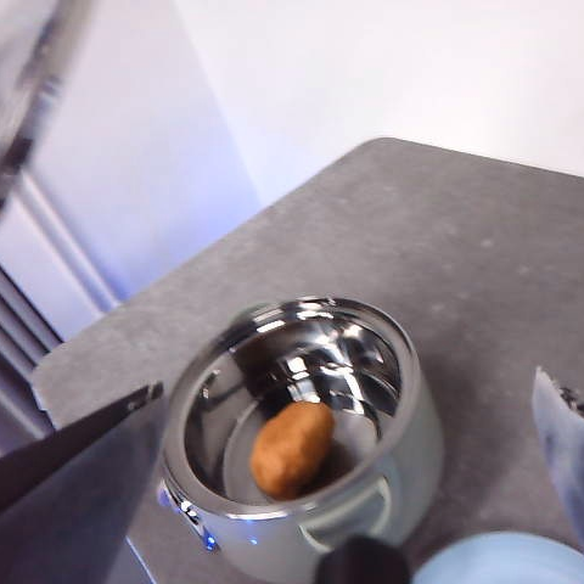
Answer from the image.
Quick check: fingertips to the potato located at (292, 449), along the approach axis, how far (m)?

~0.281 metres

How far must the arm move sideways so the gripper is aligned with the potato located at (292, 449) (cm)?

Left: 5.3 centimetres

